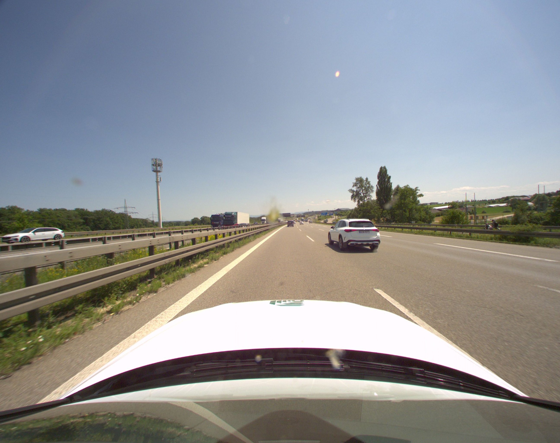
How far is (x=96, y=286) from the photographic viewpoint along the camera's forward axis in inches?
144

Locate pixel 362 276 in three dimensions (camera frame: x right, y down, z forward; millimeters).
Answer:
(2113, 1508, 5663)

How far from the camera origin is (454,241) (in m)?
14.7

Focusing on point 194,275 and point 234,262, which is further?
point 234,262

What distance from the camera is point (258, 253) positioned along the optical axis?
1018 centimetres

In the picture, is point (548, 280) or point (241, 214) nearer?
point (548, 280)

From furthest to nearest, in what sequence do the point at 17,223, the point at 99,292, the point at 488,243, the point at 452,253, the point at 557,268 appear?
the point at 17,223 → the point at 488,243 → the point at 452,253 → the point at 557,268 → the point at 99,292

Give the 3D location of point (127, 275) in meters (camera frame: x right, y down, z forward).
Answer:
(-3.27, 1.12, 4.36)

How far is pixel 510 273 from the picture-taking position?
229 inches

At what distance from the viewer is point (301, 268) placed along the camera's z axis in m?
6.77

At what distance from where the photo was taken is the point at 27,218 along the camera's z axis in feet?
126

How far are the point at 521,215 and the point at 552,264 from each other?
10419 cm

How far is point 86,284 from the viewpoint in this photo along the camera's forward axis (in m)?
3.51

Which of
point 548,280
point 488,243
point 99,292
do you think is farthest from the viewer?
point 488,243

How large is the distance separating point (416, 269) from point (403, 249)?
506 centimetres

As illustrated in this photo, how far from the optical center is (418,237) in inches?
695

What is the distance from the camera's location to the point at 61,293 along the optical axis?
3113mm

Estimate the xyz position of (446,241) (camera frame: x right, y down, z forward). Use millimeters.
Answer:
(11100, 1448, 14320)

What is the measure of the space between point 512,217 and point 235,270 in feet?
374

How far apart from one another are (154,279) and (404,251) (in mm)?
10448

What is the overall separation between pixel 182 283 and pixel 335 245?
9.10 metres

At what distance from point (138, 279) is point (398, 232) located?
26.9m

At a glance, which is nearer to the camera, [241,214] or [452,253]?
[452,253]
